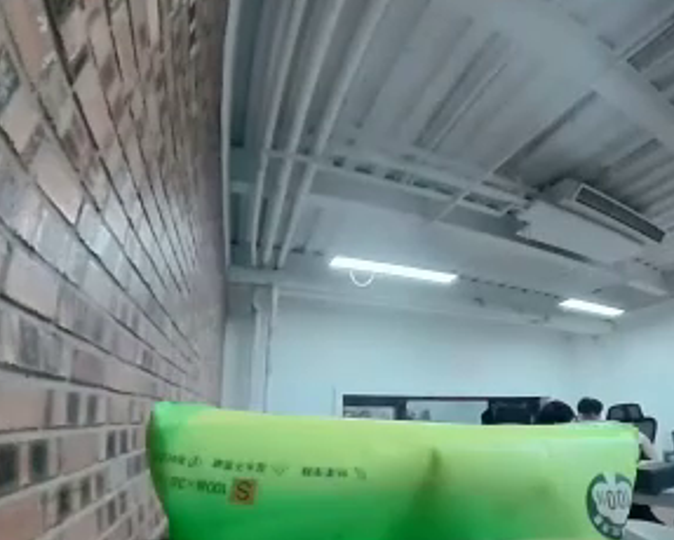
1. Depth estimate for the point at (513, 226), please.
around 281.3 centimeters
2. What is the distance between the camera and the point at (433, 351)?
around 416.4 centimeters
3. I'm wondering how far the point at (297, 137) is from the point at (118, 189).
around 148.7 centimeters
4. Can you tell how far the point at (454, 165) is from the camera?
around 255.0 centimeters
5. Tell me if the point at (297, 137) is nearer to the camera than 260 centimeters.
yes
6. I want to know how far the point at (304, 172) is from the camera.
around 226.8 centimeters
